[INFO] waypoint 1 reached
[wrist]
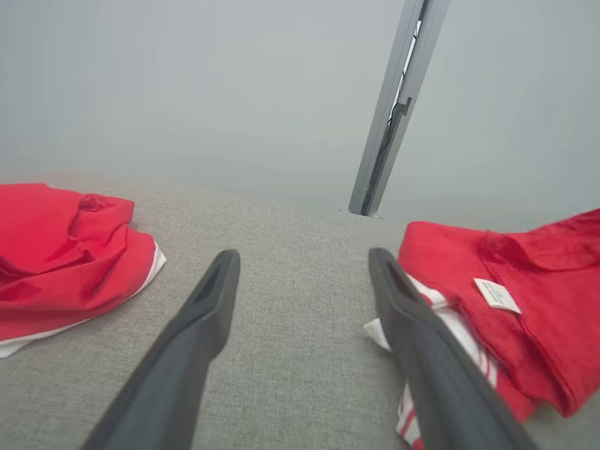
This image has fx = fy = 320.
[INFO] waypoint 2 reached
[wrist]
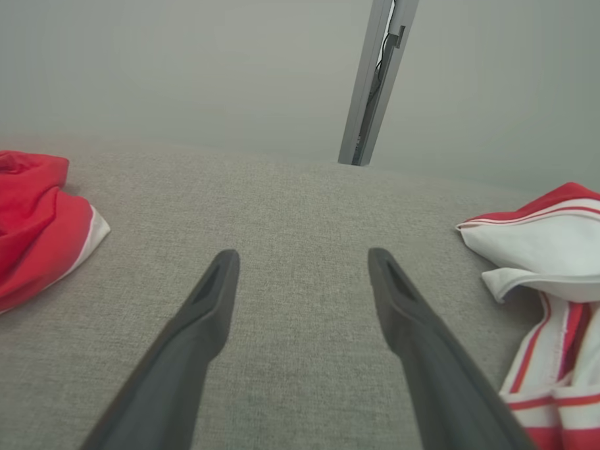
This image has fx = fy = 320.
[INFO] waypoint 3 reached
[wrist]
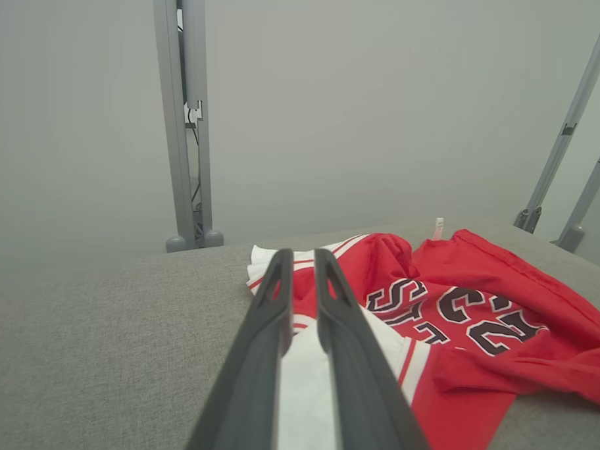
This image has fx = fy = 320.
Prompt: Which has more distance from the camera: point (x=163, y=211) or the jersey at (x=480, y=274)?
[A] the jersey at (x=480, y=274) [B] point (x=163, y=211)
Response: B

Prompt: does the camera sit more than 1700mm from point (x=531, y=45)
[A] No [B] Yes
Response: A

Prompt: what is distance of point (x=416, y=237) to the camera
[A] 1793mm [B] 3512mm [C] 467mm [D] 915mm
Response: C

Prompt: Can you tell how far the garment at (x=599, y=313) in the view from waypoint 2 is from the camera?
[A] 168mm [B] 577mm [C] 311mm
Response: A

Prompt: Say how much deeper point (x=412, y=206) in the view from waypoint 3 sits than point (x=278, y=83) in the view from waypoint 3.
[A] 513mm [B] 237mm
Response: B

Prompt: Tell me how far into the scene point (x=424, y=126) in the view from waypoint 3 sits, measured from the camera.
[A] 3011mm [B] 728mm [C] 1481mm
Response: B

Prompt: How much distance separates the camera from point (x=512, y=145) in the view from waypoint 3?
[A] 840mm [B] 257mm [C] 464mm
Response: A

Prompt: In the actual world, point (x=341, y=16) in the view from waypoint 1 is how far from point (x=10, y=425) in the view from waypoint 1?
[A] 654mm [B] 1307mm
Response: A

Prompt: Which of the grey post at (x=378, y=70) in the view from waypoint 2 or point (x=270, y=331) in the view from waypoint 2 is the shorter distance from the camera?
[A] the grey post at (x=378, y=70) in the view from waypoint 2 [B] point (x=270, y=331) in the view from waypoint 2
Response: B

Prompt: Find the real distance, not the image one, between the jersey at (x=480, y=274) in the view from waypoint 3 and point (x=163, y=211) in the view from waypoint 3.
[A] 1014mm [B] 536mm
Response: B

